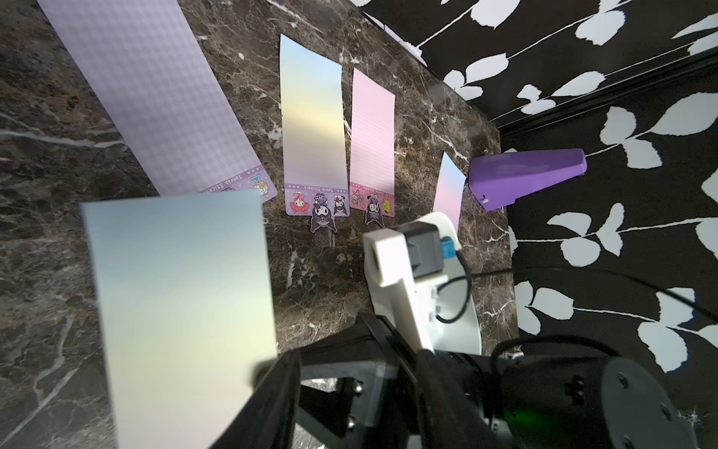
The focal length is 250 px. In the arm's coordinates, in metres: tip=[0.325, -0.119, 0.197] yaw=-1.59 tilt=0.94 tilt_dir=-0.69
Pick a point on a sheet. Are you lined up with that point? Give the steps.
Sheet: at (131, 42)
Going straight down, the gripper lands at: (222, 311)
Error right in the picture: about -0.094 m
Error up in the picture: about 0.210 m
Picture right, in the arm's axes = (cos(yaw), sin(yaw)) = (cos(-1.59), sin(-1.59)) = (-0.019, -1.000)
Picture up, in the arm's axes = (-sin(yaw), cos(yaw)) = (1.000, -0.019)
Move = error right * picture right + error up * picture up = -0.094 * (-0.019, -1.000) + 0.210 * (1.000, -0.019) = (0.212, 0.090) m
New position = tip + move = (0.325, -0.119) + (0.212, 0.090) = (0.537, -0.029) m
Length of the move = sqrt(0.212^2 + 0.090^2) = 0.230 m
Lined up (within 0.02 m)? 0.230 >= 0.02, so no
